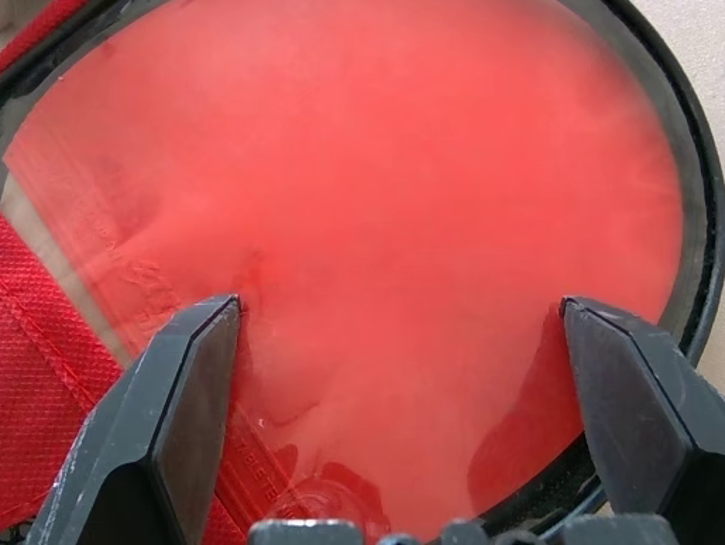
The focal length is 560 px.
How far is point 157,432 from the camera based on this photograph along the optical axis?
7.6 cm

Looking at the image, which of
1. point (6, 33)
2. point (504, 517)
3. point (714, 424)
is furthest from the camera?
point (6, 33)

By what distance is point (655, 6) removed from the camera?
16.7cm

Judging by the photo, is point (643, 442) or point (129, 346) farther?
point (129, 346)

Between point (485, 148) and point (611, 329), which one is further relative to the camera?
point (485, 148)

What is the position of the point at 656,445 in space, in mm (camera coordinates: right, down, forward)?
(44, 26, 82)

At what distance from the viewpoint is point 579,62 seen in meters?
0.151

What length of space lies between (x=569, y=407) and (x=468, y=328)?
28 millimetres

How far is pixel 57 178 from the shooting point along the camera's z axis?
0.130 metres

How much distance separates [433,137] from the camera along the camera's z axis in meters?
0.140

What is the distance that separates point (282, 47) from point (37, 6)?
0.235 ft

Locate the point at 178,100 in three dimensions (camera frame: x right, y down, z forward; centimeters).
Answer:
(-4.7, -4.3, 14.0)

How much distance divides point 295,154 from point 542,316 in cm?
7.0

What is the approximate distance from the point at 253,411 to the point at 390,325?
0.116 ft

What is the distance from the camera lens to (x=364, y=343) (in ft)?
0.405

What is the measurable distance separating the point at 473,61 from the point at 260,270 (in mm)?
80

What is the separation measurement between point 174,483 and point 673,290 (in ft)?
0.381

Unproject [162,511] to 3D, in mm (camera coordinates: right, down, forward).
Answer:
(-28, 33, 76)

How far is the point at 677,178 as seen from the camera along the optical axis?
14.0cm

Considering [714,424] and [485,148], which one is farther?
[485,148]

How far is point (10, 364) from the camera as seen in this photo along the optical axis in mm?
106

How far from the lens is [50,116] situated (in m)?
0.135

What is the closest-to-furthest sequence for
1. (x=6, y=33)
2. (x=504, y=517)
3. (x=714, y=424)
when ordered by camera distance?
(x=714, y=424), (x=504, y=517), (x=6, y=33)
